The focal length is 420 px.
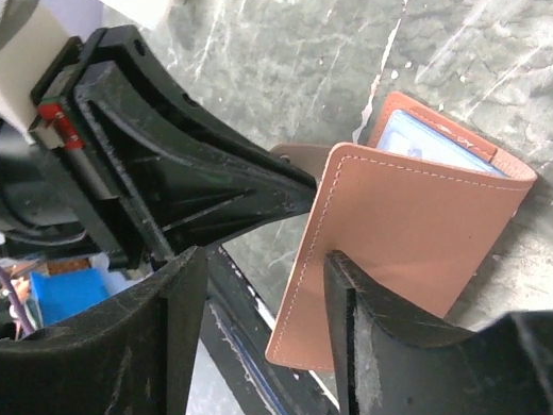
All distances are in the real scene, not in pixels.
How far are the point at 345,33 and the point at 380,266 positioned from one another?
13.2 cm

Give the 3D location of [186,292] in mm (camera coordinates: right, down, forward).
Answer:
(-25, 24, 119)

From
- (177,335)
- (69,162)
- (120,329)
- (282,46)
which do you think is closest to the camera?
(120,329)

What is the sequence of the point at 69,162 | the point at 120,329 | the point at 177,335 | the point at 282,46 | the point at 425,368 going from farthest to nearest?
the point at 282,46
the point at 69,162
the point at 177,335
the point at 120,329
the point at 425,368

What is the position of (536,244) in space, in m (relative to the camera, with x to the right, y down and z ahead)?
(0.099, 0.014, 0.157)

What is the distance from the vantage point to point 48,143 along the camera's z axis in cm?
15.1

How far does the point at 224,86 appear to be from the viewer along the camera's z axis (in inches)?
12.99

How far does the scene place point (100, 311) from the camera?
0.091 meters

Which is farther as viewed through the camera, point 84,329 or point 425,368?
point 84,329

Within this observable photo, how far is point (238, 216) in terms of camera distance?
217 mm

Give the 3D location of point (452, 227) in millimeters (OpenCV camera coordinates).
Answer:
(64, 7, 150)

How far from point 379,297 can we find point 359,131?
14.2 cm

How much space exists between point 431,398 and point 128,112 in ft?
0.468

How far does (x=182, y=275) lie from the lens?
11.6 cm

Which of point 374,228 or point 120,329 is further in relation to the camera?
point 374,228

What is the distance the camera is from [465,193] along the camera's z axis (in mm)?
143

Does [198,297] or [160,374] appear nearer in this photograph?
[160,374]

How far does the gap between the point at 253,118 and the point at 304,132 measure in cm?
5.8

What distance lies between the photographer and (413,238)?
0.495 ft

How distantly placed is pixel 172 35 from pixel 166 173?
26.0cm

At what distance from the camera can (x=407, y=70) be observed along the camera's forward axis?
0.192 metres

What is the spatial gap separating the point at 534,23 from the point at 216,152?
0.439 ft

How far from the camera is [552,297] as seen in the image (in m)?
0.155
